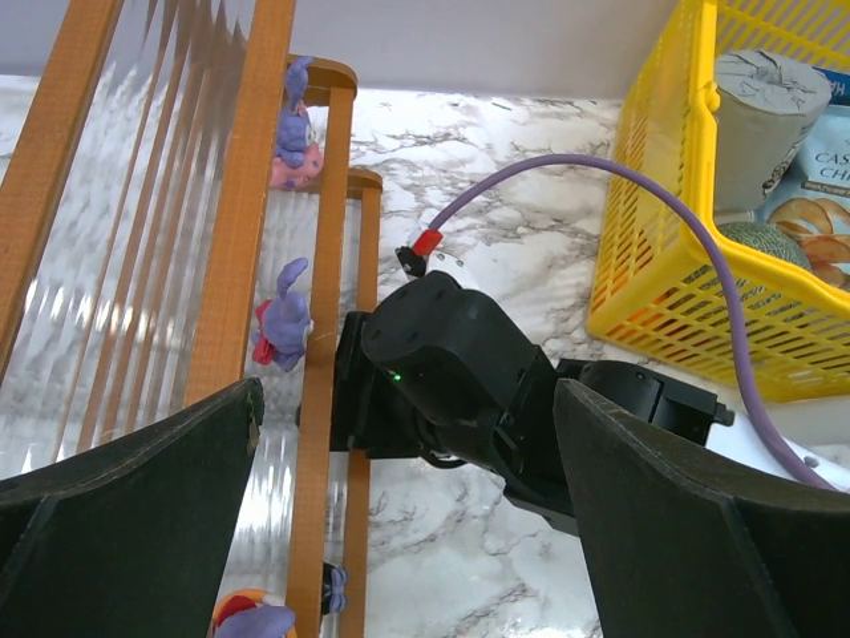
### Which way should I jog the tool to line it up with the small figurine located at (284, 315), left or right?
Confirmed: left.

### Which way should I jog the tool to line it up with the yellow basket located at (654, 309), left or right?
Confirmed: right.

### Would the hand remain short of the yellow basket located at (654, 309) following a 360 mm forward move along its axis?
No

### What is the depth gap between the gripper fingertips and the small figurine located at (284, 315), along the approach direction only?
It's 11.5 cm.

